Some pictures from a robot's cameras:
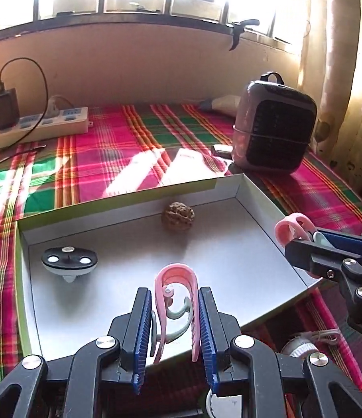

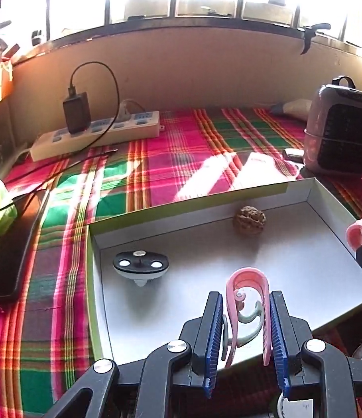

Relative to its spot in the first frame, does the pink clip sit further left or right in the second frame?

right

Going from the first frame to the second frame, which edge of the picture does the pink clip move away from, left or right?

left

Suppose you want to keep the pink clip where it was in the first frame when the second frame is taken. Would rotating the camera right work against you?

no

